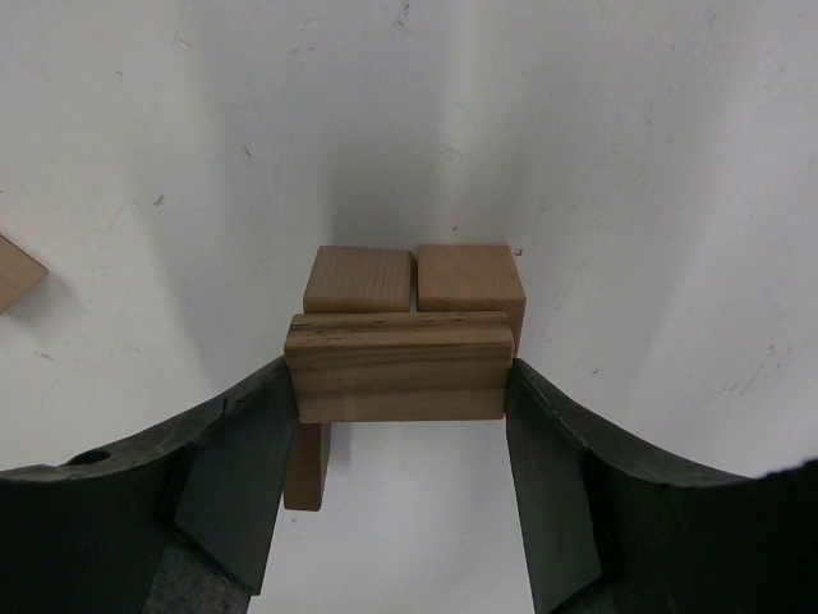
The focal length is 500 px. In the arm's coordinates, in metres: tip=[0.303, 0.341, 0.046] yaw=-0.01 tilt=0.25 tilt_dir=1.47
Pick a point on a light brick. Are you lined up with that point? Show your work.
Light brick: pixel (398, 366)
Spot straight below the gripper: (401, 366)
Offset right in the image ≈ -0.001 m
Offset up in the image ≈ 0.012 m
Image right, in the arm's axes = (cos(yaw), sin(yaw)) = (cos(-0.01), sin(-0.01)) = (1.000, -0.010)
Image up, in the arm's axes = (-sin(yaw), cos(yaw)) = (0.010, 1.000)
Move = offset right × image right + offset up × image up = -0.001 × (1.000, -0.010) + 0.012 × (0.010, 1.000) = (-0.001, 0.012) m
Target = tip + move = (0.303, 0.341) + (-0.001, 0.012) = (0.302, 0.353) m
Distance to move = √((-0.001)² + 0.012²) = 0.012 m
Lined up (within 0.02 m)? 0.012 < 0.02, so yes
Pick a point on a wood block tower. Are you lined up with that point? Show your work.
Wood block tower: pixel (469, 276)
Spot straight below the gripper: (401, 366)
Offset right in the image ≈ 0.020 m
Offset up in the image ≈ 0.023 m
Image right, in the arm's axes = (cos(yaw), sin(yaw)) = (cos(-0.01), sin(-0.01)) = (1.000, -0.010)
Image up, in the arm's axes = (-sin(yaw), cos(yaw)) = (0.010, 1.000)
Move = offset right × image right + offset up × image up = 0.020 × (1.000, -0.010) + 0.023 × (0.010, 1.000) = (0.020, 0.023) m
Target = tip + move = (0.303, 0.341) + (0.020, 0.023) = (0.323, 0.364) m
Distance to move = √(0.020² + 0.023²) = 0.030 m
Lined up (within 0.02 m)? 0.030 ≥ 0.02, so no
